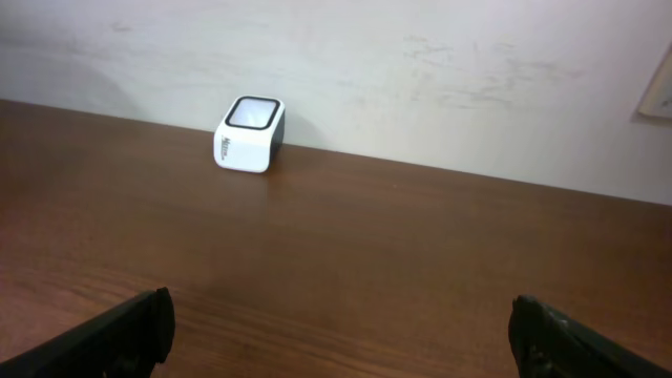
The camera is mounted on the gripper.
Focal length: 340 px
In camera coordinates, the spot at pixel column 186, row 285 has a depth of 32.6 cm.
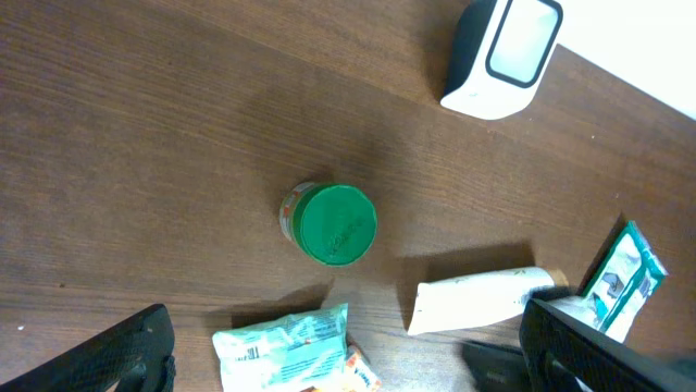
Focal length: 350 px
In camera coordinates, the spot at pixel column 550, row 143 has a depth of 49.5 cm.
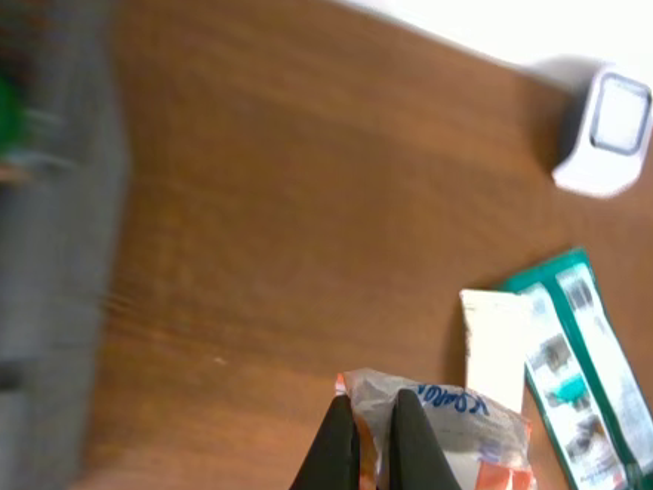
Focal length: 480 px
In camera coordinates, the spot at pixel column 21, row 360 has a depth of 41.1 cm.
